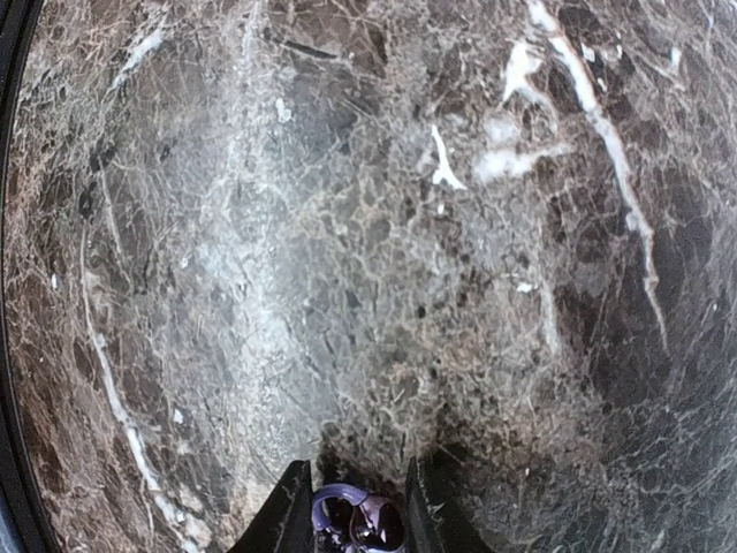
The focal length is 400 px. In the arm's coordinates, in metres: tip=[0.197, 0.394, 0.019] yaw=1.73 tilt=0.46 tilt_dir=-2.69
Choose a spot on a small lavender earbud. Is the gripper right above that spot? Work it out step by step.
Small lavender earbud: pixel (364, 525)
Where the gripper would land: (362, 466)
Offset right in the picture ≈ 0.001 m
Offset up in the picture ≈ -0.017 m
Picture right, in the arm's axes = (cos(yaw), sin(yaw)) = (cos(1.73), sin(1.73)) = (-0.159, 0.987)
Picture up, in the arm's axes = (-sin(yaw), cos(yaw)) = (-0.987, -0.159)
Move = offset right × picture right + offset up × picture up = 0.001 × (-0.159, 0.987) + (-0.017) × (-0.987, -0.159) = (0.017, 0.004) m
New position = tip + move = (0.197, 0.394) + (0.017, 0.004) = (0.214, 0.398) m
Length of the move = √(0.017² + 0.004²) = 0.017 m
Lined up (within 0.02 m)? 0.017 < 0.02, so yes
